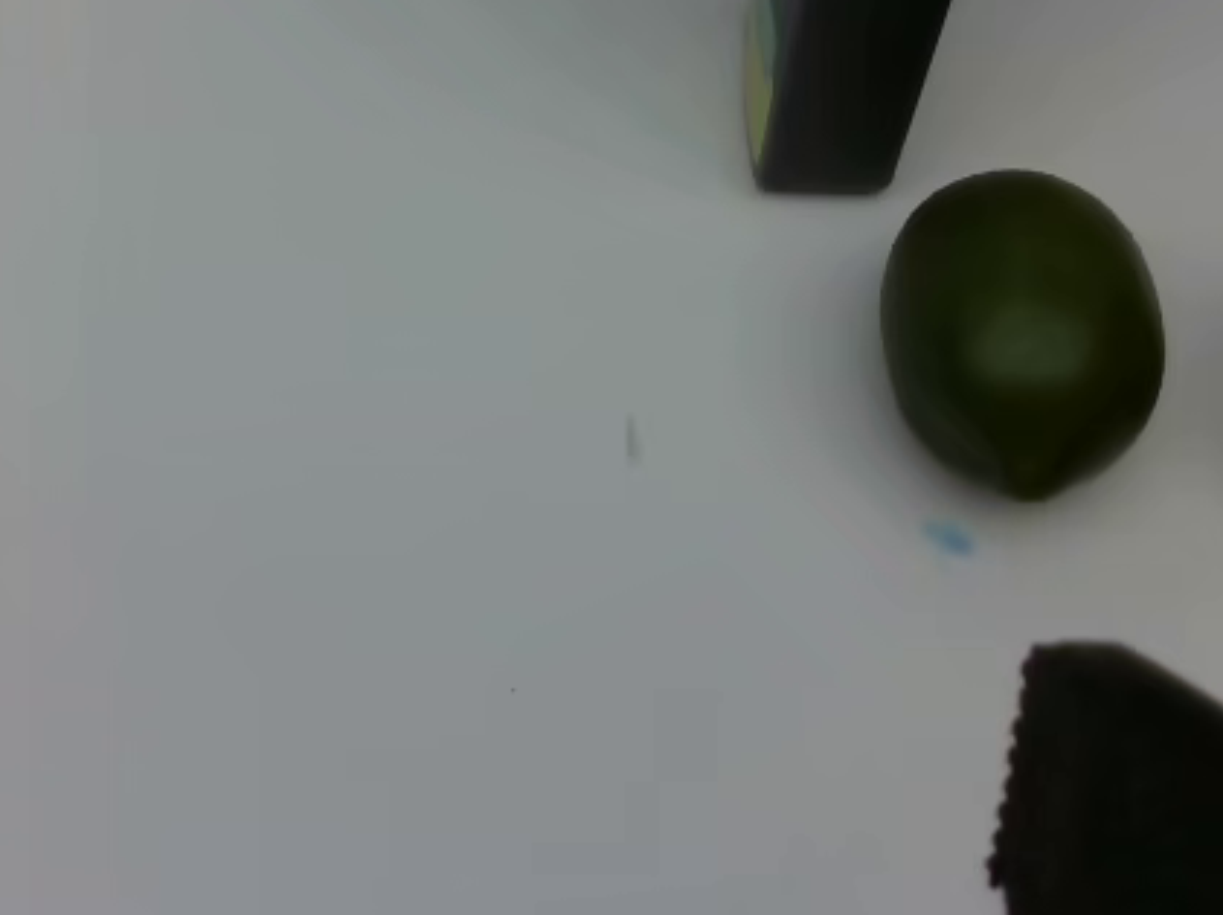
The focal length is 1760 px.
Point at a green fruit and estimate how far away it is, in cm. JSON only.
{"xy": [1021, 300], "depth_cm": 37.1}
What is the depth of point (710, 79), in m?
0.47
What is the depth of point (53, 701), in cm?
37.7
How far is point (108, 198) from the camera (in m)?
0.45
